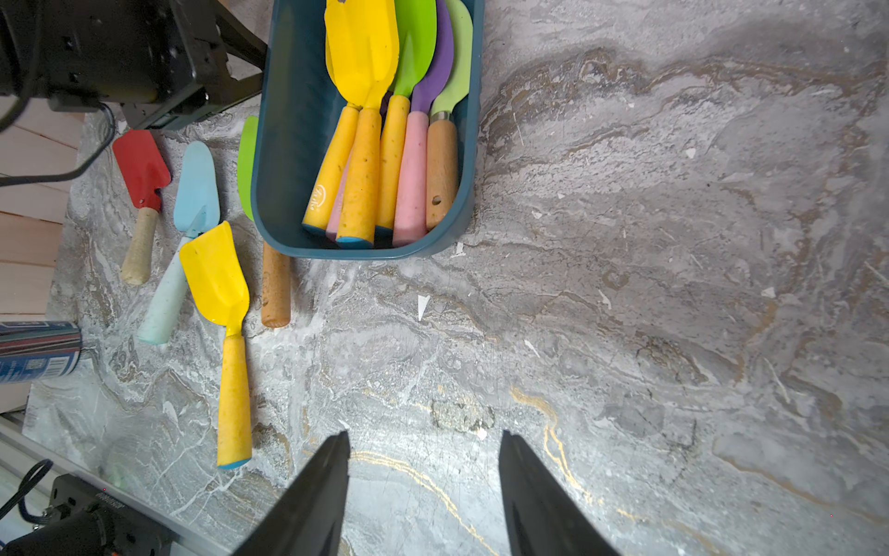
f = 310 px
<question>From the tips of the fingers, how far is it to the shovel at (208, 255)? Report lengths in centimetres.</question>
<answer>About 30.2 centimetres</answer>
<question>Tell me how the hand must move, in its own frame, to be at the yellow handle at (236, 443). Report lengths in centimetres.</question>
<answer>15.8 centimetres to the left / 14.3 centimetres down / 10.7 centimetres forward</answer>
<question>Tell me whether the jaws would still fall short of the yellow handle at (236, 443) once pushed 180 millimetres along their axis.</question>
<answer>Nope</answer>
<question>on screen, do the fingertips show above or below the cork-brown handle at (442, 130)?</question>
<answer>Below</answer>
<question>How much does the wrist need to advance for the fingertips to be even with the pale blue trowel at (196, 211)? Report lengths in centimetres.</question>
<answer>About 26.4 centimetres</answer>
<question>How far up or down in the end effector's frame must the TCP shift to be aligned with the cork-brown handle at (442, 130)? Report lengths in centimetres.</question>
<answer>7.5 centimetres up</answer>
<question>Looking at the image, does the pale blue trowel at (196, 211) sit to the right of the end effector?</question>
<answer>Nope</answer>
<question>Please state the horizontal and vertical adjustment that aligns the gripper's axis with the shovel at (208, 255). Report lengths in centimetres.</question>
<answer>21.3 centimetres to the left / 3.2 centimetres down</answer>
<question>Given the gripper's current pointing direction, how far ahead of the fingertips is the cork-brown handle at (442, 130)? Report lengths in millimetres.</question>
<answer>About 168 millimetres</answer>
